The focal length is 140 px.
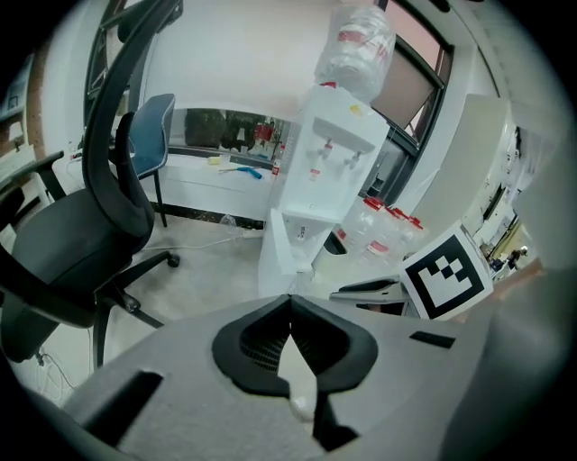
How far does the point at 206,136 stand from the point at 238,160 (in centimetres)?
44.6

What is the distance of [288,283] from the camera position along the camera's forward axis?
323mm

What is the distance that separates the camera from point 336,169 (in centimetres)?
46.2

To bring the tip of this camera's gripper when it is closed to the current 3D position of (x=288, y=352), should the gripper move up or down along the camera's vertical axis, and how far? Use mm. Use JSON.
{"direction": "down", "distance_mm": 476}

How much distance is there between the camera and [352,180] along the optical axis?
0.487 m

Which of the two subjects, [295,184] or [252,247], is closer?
[295,184]

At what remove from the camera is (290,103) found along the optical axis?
2.561 feet

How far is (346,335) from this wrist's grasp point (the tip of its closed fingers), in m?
0.064

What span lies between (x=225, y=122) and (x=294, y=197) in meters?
1.006

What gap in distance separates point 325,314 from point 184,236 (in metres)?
0.957

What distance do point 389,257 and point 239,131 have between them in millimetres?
1662

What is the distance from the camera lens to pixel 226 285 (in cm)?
61.1

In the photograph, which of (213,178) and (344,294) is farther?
(213,178)

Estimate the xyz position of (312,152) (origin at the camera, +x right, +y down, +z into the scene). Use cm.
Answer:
(8.5, -25.2, 41.6)

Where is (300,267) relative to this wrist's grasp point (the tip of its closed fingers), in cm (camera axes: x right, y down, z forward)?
(7.2, 18.2, 66.4)

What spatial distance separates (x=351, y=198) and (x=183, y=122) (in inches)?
57.58

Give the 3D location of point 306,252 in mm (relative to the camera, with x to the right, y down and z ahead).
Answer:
(114, 150, 804)

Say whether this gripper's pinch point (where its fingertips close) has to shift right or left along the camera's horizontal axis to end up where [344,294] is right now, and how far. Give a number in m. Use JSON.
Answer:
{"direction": "right", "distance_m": 0.075}

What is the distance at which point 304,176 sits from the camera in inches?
18.51

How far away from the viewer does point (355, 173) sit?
46.8 cm

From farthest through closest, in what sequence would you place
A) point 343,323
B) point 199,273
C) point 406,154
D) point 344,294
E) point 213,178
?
point 406,154
point 213,178
point 199,273
point 344,294
point 343,323

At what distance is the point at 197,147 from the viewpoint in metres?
0.921

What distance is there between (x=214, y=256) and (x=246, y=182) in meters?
0.480

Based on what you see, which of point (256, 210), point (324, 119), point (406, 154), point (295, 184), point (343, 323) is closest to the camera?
point (343, 323)

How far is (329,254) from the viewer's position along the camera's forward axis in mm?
734

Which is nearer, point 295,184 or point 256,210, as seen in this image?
point 295,184

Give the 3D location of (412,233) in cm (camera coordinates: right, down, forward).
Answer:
(101.7, 4.8, 87.2)
